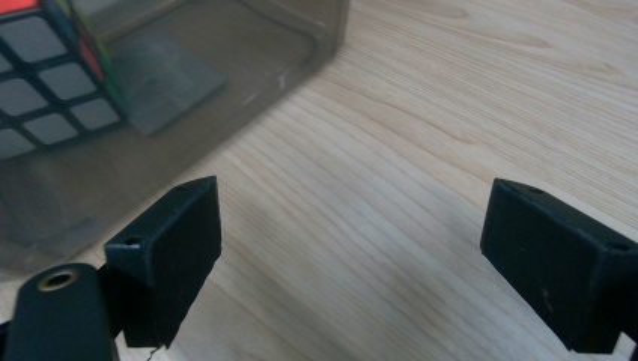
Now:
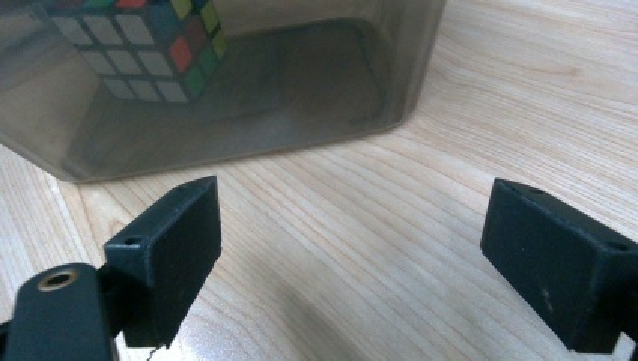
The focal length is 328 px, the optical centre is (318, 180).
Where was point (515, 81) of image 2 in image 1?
out of view
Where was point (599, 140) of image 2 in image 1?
[408, 38]
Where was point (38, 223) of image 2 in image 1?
out of view
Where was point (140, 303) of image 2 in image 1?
on the gripper
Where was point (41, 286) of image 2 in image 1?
on the gripper
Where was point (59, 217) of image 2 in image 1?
out of view
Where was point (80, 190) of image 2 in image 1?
out of view
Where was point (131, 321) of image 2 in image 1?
on the gripper
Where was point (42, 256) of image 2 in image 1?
out of view
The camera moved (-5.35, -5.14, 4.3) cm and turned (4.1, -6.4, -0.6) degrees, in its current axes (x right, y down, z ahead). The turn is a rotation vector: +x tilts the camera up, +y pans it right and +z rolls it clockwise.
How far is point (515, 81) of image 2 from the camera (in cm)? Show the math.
In image 1: out of view, so can't triangulate
Depth: about 17.9 cm
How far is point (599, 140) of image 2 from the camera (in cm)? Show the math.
In image 1: (408, 38)
Lens distortion: small
With the camera's turn undone = (408, 38) rotated by (-4.1, 6.4, 0.6) degrees = (447, 62)
Parallax in x = 447 - 599 = -152 px
Pixels from centre = 447 - 318 = 129 px
Depth = (focal length * move right - pixels from centre * move ahead) / parallax = (328 * (-5.35) - 129 * 4.3) / (-152) = (-1754.8 - 554.7) / (-152) = -2309.5 / (-152) = 15.2 cm
